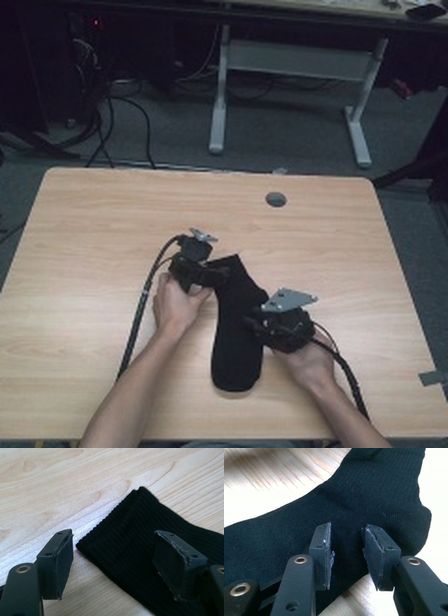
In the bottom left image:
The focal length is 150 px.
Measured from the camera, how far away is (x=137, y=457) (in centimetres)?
17.1

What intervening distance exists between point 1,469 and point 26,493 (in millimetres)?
37

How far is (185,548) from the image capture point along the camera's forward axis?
0.253 ft

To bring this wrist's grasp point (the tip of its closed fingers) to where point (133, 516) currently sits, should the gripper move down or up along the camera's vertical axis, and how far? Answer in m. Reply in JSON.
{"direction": "up", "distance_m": 0.019}

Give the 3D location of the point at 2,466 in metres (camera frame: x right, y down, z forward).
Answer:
(-0.103, -0.062, 0.134)

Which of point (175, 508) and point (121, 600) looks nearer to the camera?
point (121, 600)

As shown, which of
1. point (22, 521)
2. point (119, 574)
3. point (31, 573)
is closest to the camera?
point (31, 573)

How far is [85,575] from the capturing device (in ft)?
0.35

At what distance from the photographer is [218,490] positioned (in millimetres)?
171

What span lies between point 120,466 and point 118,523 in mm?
83

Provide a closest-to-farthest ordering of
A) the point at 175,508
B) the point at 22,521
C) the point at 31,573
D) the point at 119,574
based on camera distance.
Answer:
the point at 31,573 → the point at 119,574 → the point at 22,521 → the point at 175,508

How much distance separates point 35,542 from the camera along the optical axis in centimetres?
11.0

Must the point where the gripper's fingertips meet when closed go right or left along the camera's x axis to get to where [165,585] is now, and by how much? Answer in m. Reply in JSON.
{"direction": "right", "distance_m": 0.033}

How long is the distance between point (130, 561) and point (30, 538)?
0.08m

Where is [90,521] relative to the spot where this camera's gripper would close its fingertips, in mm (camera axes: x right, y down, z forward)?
(-18, -16, 13)

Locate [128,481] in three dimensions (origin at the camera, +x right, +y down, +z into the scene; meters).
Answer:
(0.016, -0.050, 0.153)

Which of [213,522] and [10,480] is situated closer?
[10,480]

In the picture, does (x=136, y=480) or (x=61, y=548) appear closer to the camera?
(x=61, y=548)

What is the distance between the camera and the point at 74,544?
0.357 ft

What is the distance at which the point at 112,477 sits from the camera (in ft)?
0.50

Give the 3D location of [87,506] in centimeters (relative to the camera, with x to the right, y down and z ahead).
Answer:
(-2.1, -2.2, 13.2)

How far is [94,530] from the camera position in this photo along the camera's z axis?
0.10 meters

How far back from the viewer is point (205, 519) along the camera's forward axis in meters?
0.15

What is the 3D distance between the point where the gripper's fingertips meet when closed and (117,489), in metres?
0.06

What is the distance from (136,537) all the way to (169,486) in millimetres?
84

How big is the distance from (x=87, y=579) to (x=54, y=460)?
0.12 meters
